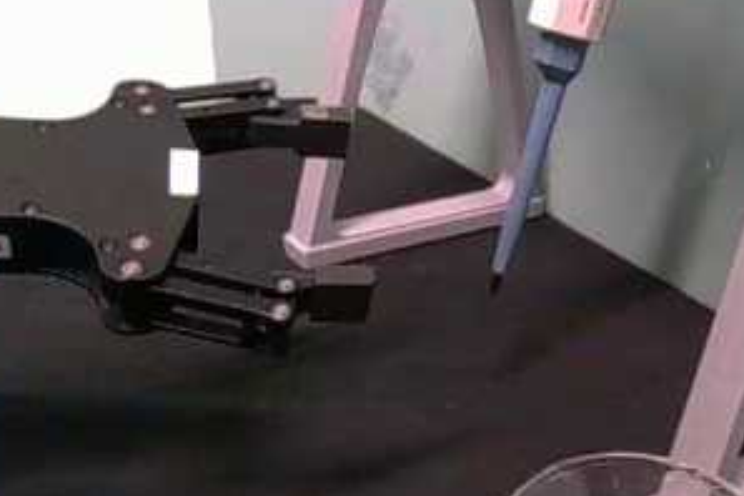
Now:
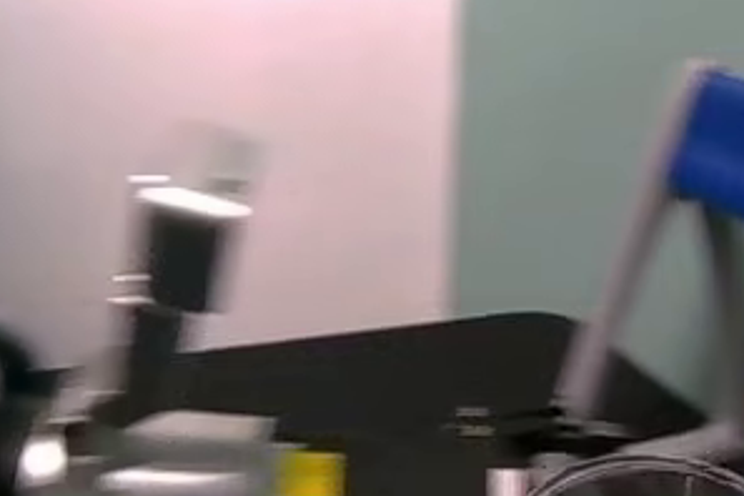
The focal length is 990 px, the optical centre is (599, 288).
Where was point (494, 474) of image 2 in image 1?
[173, 155]
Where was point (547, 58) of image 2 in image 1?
out of view
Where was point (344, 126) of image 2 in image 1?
out of view
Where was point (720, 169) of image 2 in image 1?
out of view
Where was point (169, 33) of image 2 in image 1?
out of view
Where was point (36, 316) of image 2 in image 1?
out of view
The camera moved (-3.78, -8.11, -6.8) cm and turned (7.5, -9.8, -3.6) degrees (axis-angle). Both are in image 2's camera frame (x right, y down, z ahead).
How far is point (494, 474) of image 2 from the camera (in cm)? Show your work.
Same point in image 1: (173, 155)
Lens distortion: small
Corrected for the turn = (173, 155) rotated by (-7.5, 9.8, 3.6) degrees = (369, 270)
Shift in y = 270 - 474 = -204 px
Pixels from centre = 270 - 288 = -18 px
Depth = (focal length · move down - pixels from centre · move ahead) / shift = (990 · (-8.11) - (-18) · (-6.8)) / (-204) = (-8028.9 - 122.4) / (-204) = -8151.3 / (-204) = 40.0 cm
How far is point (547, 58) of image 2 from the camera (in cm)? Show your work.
Same point in image 1: out of view, so can't triangulate
Depth by eye ≈ 91.1 cm
